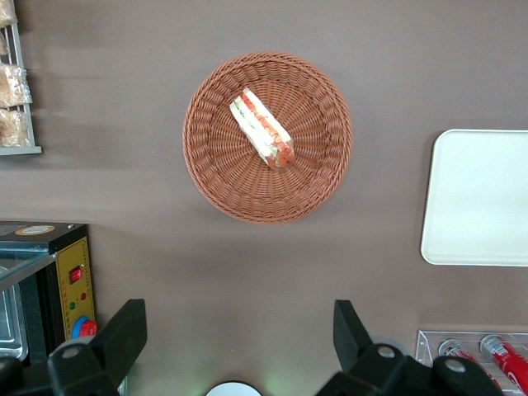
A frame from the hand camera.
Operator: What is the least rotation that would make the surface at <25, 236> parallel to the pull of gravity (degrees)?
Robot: 2
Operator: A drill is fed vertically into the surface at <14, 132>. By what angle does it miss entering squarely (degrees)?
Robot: 19
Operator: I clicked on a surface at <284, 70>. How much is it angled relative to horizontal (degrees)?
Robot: 62
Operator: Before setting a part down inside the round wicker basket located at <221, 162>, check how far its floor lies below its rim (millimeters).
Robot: 51
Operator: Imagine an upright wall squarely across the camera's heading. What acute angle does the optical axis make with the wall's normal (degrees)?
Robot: 79
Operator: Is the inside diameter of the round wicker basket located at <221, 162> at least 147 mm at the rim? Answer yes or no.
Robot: yes
